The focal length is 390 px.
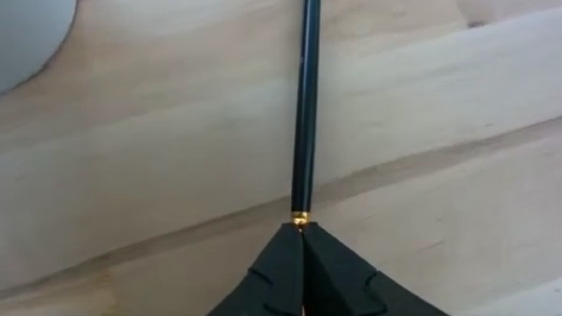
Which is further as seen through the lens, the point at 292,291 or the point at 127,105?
the point at 127,105

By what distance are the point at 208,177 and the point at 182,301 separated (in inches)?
1.59

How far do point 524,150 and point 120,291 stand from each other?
0.476 ft

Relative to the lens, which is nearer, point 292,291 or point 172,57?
point 292,291

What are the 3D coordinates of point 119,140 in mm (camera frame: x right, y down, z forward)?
(-55, -6, 128)

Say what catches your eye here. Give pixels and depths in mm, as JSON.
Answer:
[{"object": "thin dark brush", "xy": [304, 84], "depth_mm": 135}]

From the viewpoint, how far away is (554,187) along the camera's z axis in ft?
0.446

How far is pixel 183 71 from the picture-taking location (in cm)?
13.4

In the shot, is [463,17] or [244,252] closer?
[244,252]

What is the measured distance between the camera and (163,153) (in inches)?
5.04

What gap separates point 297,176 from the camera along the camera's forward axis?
0.415ft

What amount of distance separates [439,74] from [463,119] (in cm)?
1.8

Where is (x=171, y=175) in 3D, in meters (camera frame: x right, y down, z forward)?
(-0.037, 0.006, 0.127)

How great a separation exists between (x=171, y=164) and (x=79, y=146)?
3.2 centimetres

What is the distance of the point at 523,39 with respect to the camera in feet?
0.480

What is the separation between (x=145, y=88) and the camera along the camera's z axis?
0.433ft

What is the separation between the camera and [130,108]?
13.0 cm

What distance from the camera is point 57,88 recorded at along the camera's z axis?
0.129 meters
